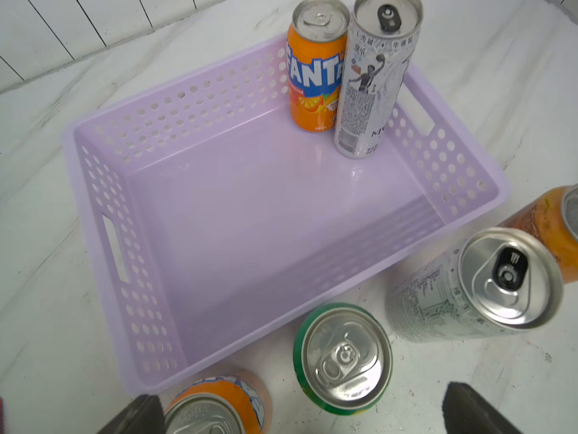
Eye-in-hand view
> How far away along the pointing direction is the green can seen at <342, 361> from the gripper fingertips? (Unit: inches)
approximately 2.4 in
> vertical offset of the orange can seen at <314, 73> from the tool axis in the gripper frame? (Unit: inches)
3.8 in up
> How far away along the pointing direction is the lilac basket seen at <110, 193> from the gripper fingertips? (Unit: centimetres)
approximately 21.6 cm
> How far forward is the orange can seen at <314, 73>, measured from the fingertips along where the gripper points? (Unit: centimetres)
approximately 25.2 cm
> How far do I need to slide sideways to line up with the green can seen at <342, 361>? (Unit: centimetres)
3.4 cm right
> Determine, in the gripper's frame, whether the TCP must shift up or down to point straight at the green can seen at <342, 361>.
down
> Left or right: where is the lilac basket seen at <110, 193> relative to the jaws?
left
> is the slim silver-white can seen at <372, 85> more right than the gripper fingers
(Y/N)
Y
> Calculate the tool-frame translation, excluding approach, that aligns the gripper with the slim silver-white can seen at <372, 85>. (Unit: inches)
2.9 in right / 3.4 in up
